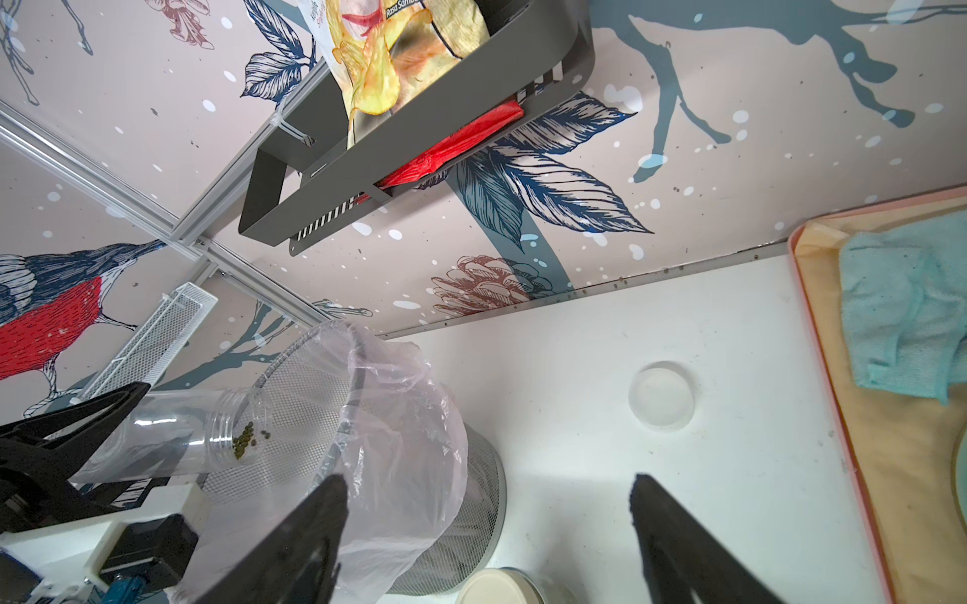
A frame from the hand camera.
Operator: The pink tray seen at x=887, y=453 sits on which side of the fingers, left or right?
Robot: right
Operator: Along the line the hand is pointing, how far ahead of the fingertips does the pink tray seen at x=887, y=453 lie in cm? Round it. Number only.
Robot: 13
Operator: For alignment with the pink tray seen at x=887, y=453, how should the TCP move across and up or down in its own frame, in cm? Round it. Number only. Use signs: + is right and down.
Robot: (31, 13)
